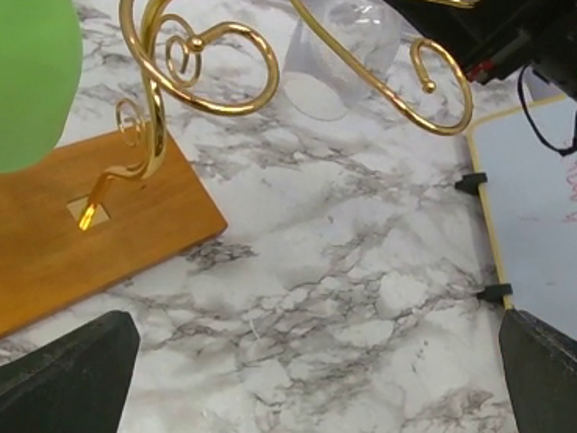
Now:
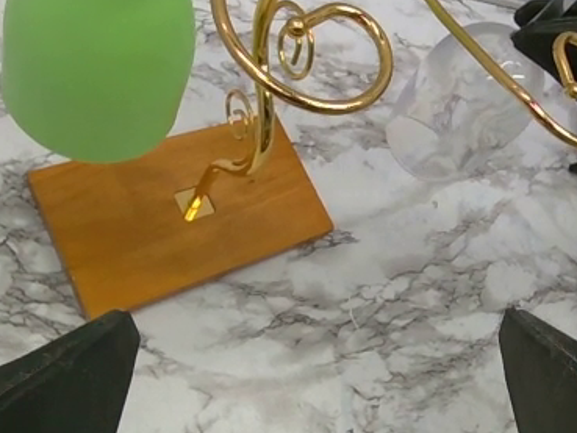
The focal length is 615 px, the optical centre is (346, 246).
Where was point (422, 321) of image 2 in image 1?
[321, 329]
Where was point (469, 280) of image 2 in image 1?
[365, 290]
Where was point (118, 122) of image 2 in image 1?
[15, 132]
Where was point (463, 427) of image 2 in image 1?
[362, 428]
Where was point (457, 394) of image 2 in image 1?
[355, 398]
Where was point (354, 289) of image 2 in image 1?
[254, 301]
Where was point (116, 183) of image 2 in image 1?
[11, 200]
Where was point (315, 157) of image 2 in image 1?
[214, 175]
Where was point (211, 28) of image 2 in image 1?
[109, 51]
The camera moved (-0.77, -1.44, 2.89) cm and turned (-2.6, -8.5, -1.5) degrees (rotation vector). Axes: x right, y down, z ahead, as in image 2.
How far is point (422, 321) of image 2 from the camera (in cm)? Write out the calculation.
In image 1: (321, 329)
Lens distortion: small
With the camera's turn undone = (321, 329) rotated by (2.6, 8.5, 1.5) degrees = (411, 302)
Disparity in y = 302 - 321 = -19 px
Pixels from centre = 302 - 246 = 56 px
Depth = (focal length * move down - pixels from centre * move ahead) / disparity = (615 * (-1.44) - 56 * 2.89) / (-19) = (-885.6 - 161.84) / (-19) = -1047.44 / (-19) = 55.1 cm
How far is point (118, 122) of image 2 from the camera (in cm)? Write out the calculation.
In image 1: (15, 132)
Lens distortion: small
With the camera's turn undone = (15, 132) rotated by (2.6, 8.5, 1.5) degrees = (125, 104)
Disparity in y = 104 - 122 = -18 px
Pixels from centre = 104 - 246 = -142 px
Depth = (focal length * move down - pixels from centre * move ahead) / disparity = (615 * (-1.44) - (-142) * 2.89) / (-18) = (-885.6 - (-410.38)) / (-18) = -475.22 / (-18) = 26.4 cm
